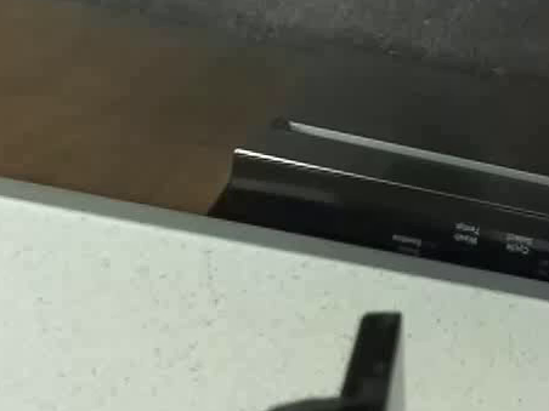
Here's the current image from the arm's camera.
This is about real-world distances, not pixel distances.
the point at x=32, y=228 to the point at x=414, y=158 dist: 23.9 cm
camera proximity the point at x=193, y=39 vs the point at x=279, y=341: The point at x=279, y=341
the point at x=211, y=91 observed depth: 83.0 cm
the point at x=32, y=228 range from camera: 46.3 cm
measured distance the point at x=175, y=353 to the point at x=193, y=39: 72.7 cm
